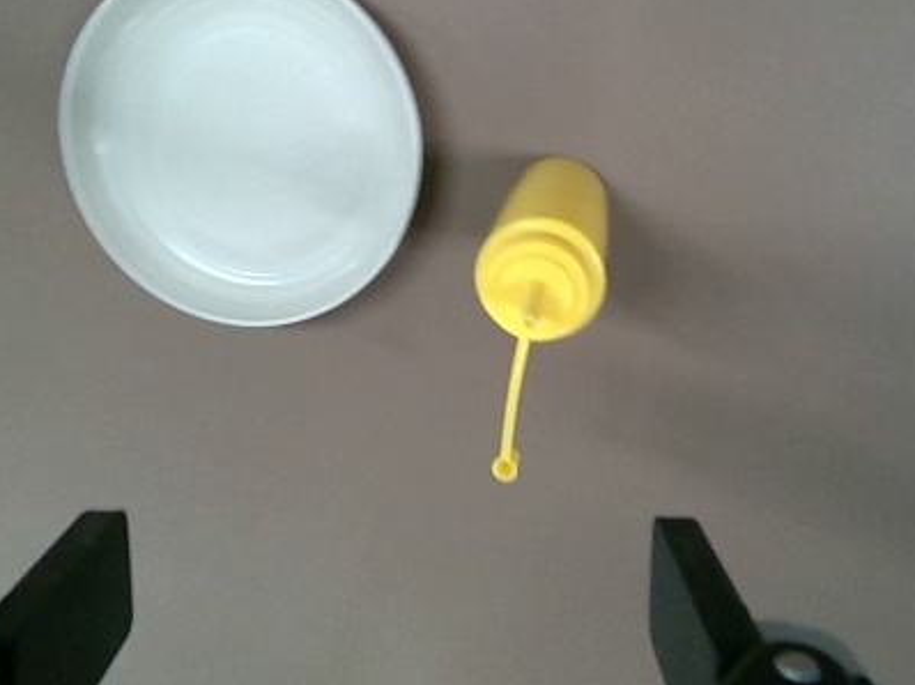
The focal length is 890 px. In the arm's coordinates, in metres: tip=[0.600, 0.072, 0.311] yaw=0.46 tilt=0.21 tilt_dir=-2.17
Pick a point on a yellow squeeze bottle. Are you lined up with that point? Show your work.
Yellow squeeze bottle: at (541, 256)
Spot straight below the gripper: (506, 285)
Error right in the picture ≈ 0.012 m
Error up in the picture ≈ 0.010 m
Picture right, in the arm's axes = (cos(yaw), sin(yaw)) = (cos(0.46), sin(0.46)) = (0.896, 0.444)
Picture up, in the arm's axes = (-sin(yaw), cos(yaw)) = (-0.444, 0.896)
Move = error right × picture right + error up × picture up = 0.012 × (0.896, 0.444) + 0.010 × (-0.444, 0.896) = (0.006, 0.014) m
Target = tip + move = (0.600, 0.072) + (0.006, 0.014) = (0.606, 0.086) m
Length of the move = √(0.006² + 0.014²) = 0.015 m
Lined up (within 0.02 m)? 0.015 < 0.02, so yes
